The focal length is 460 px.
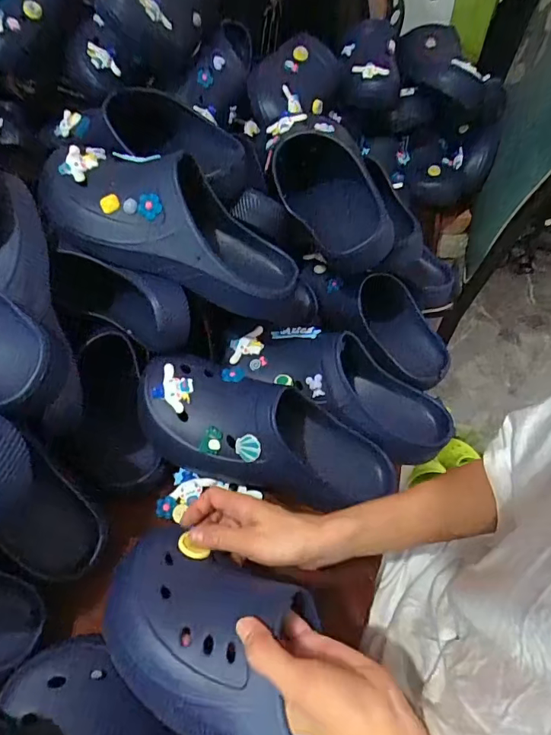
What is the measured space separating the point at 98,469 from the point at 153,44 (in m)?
0.619

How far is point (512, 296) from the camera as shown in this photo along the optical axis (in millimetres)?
1759

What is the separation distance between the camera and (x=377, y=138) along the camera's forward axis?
866 millimetres

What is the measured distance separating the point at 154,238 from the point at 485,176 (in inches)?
29.12

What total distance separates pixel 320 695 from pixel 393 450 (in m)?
0.303

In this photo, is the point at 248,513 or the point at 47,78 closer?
the point at 248,513

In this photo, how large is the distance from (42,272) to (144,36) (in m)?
0.427

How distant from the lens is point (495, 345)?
1.601 m

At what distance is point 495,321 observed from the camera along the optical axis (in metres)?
1.676

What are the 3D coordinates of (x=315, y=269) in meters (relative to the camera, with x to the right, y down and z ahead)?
(0.060, -0.146, 0.688)

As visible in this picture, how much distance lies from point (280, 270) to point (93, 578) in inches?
14.86

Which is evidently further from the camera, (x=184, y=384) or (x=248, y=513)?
(x=184, y=384)

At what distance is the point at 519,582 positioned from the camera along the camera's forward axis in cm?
27.5

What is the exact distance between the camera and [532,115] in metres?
0.800

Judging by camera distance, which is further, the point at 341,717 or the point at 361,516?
the point at 361,516

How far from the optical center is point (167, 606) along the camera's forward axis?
0.352 metres

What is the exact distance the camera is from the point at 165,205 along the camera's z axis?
0.461 metres

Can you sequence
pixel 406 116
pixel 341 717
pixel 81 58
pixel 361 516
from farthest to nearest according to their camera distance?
pixel 406 116 → pixel 81 58 → pixel 361 516 → pixel 341 717

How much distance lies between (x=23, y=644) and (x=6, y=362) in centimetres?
24.8

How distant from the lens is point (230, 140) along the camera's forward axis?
580mm

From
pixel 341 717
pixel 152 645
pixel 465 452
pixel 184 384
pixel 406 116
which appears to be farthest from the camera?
pixel 465 452

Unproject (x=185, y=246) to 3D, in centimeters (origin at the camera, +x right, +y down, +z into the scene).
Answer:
(-9.2, -12.3, 47.0)

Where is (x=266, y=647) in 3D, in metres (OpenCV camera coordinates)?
(-0.006, 0.183, 0.301)
